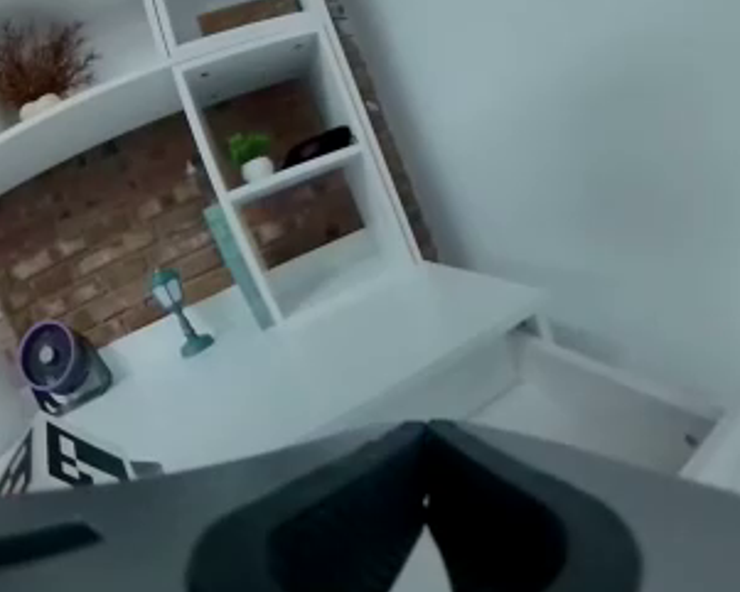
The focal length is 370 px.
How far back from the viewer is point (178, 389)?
1.964 feet

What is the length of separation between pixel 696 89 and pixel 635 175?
5.42 inches

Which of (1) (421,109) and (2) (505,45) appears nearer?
(2) (505,45)

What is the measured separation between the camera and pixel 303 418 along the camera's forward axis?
1.228 ft

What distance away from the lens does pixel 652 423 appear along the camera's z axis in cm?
25.9

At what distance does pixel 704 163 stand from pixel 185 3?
1086 mm

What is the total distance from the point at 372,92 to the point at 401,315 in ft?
2.427

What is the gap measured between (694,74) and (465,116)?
1.443 ft

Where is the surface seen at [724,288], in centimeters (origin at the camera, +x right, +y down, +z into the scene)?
(42.2, 0.9, 33.0)

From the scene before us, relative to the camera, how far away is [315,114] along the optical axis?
0.877 metres

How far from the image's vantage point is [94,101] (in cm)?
53.6

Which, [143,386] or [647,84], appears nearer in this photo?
[647,84]

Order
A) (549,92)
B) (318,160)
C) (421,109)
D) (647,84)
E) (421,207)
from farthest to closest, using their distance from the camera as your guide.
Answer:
(421,207) → (421,109) → (318,160) → (549,92) → (647,84)

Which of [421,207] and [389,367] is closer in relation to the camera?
[389,367]

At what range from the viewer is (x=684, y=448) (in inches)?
9.10

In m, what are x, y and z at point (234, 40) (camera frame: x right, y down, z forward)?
(-0.256, -0.439, 0.551)

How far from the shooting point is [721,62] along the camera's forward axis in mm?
215

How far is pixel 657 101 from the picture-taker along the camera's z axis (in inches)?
11.86

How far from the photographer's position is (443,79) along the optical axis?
0.643m

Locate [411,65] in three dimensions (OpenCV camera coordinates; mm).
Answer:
(82, -510, 715)

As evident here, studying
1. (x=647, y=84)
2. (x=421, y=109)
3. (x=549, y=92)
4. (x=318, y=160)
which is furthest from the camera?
(x=421, y=109)

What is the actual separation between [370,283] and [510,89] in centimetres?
42.8

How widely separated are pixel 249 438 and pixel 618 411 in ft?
1.179
